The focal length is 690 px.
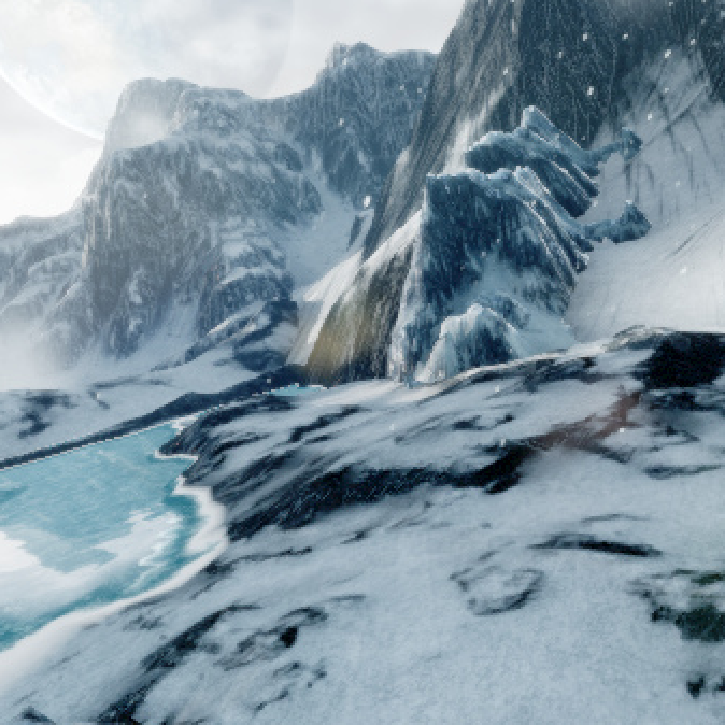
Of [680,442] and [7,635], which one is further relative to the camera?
[7,635]

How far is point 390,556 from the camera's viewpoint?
831cm

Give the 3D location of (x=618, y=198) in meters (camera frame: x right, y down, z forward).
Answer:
(12.20, -7.75, 31.52)

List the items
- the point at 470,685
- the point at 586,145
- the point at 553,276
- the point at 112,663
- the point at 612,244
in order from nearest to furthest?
1. the point at 470,685
2. the point at 112,663
3. the point at 553,276
4. the point at 612,244
5. the point at 586,145

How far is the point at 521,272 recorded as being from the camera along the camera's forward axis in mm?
25084

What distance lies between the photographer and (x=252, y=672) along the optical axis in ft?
20.0

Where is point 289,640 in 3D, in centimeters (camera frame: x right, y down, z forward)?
(-65, 259, 650)

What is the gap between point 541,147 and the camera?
3375 centimetres

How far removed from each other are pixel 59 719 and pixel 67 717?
0.34 feet

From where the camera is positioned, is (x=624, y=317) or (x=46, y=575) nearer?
(x=46, y=575)

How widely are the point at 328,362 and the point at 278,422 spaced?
11376 millimetres

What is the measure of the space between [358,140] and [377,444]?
214 ft

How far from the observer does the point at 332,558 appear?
29.0 ft

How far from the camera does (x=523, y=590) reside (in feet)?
20.5

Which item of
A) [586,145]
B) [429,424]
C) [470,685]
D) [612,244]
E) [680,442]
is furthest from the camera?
[586,145]

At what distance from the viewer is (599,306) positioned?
23.0 meters

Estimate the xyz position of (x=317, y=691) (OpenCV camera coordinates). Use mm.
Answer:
(-337, 2639, 5552)

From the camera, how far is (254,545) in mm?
10899

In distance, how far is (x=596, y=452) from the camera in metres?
9.79

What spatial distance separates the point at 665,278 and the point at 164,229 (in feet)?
175

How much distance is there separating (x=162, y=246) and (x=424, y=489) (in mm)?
60602

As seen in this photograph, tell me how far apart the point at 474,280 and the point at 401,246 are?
5106 millimetres

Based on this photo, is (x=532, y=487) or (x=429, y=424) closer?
(x=532, y=487)
